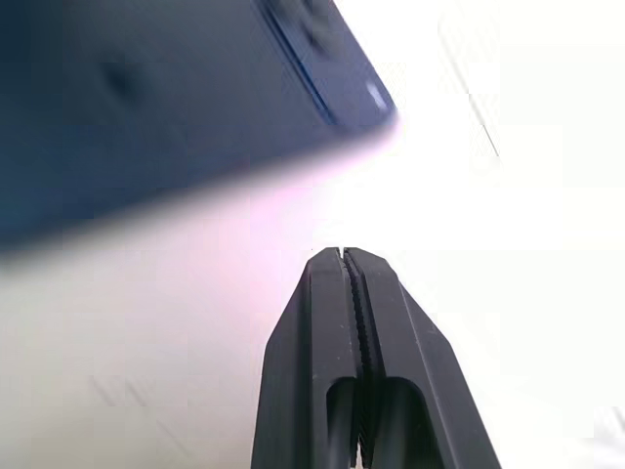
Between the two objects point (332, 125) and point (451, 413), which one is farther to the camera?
point (332, 125)

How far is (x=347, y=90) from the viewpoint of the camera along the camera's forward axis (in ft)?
0.55

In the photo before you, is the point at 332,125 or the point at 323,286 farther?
the point at 332,125

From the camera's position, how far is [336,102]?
6.47 inches

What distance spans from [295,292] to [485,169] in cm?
17.2

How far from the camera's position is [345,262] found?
0.09m

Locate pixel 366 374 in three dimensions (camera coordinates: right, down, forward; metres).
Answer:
(0.009, 0.022, 0.061)

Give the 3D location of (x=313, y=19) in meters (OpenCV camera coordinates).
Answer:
(0.003, -0.092, 0.163)

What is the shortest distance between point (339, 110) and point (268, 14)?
0.05 metres

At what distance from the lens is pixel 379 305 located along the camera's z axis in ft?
0.23

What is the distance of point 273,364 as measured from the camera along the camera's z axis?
0.06 meters

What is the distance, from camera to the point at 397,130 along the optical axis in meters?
0.19

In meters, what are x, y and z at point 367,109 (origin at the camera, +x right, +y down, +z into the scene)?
(0.027, -0.056, 0.174)

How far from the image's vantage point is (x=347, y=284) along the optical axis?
78mm

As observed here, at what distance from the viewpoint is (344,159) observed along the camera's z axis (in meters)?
0.16

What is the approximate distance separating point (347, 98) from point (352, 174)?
3.5 centimetres

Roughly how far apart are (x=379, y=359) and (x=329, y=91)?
130 millimetres

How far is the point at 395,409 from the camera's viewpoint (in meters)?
0.06

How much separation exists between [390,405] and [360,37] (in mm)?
192
